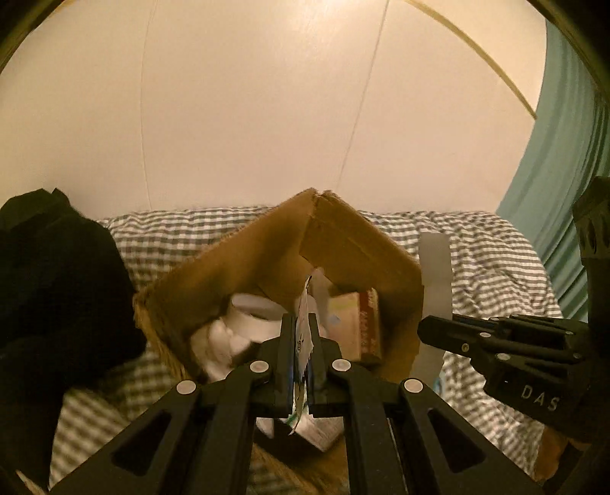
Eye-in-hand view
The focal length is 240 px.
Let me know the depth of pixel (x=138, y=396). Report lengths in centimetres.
19.0 cm
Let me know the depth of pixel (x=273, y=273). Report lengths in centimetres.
33.4 cm
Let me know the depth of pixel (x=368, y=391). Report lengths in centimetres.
6.4 cm
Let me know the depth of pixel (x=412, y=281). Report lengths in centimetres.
26.2 cm
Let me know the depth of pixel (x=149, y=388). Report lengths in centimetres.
20.0 cm
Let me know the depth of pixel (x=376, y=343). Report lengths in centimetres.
26.6 cm
